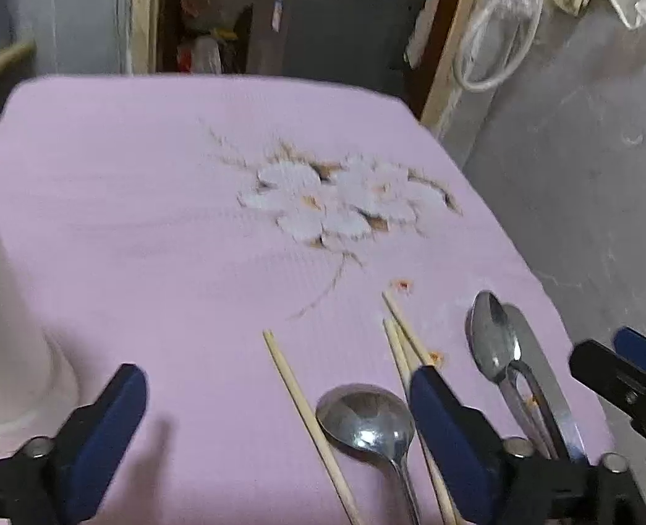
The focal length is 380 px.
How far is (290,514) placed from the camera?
125mm

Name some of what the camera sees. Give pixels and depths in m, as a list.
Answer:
- table (161, 208): 0.232 m
- knife (541, 387): 0.193 m
- longer spoon (492, 337): 0.199 m
- round spoon (365, 424): 0.154 m
- grey cabinet (347, 22): 0.985 m

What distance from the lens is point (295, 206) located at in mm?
267

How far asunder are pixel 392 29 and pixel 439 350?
3.820ft

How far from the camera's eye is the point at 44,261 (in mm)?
178

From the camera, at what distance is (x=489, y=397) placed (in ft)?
0.60

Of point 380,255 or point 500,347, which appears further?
point 380,255

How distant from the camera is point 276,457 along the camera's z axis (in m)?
0.14

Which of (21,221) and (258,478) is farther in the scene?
(21,221)

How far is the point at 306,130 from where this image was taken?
35.5 cm

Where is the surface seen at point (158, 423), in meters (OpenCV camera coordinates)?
(-0.067, 0.068, 0.139)

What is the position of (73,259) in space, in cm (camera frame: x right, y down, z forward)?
(-14.2, -0.2, 18.5)

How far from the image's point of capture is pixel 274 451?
0.14 meters

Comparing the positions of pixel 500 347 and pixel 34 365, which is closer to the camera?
pixel 34 365

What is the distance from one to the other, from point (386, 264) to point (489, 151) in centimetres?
80.5

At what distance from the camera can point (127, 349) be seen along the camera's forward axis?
0.16 metres

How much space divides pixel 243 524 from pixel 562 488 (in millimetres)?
113

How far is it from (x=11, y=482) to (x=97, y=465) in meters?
0.02
